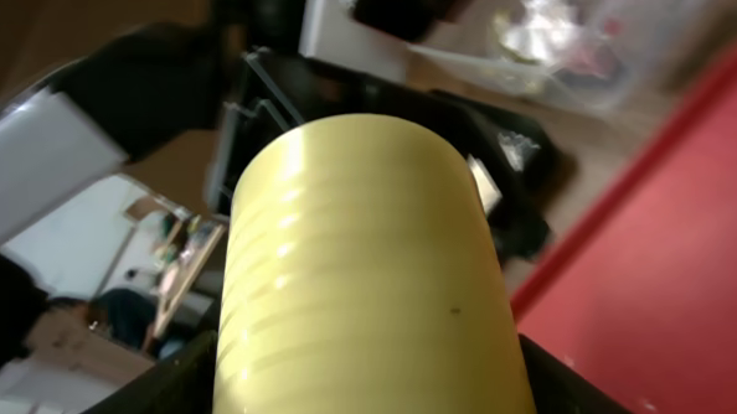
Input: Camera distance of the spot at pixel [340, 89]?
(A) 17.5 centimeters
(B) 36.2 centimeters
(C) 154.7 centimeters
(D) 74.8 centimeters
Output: (A)
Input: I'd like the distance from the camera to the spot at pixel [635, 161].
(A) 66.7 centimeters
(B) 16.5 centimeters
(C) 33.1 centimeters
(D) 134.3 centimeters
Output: (C)
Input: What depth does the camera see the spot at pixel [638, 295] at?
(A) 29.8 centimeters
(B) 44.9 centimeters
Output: (A)
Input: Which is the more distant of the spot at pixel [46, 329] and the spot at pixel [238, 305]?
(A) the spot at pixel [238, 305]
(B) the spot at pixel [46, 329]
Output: (B)
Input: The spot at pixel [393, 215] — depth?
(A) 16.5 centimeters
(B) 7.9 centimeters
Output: (B)
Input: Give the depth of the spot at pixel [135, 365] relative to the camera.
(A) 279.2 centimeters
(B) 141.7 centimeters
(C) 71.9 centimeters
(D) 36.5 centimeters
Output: (D)
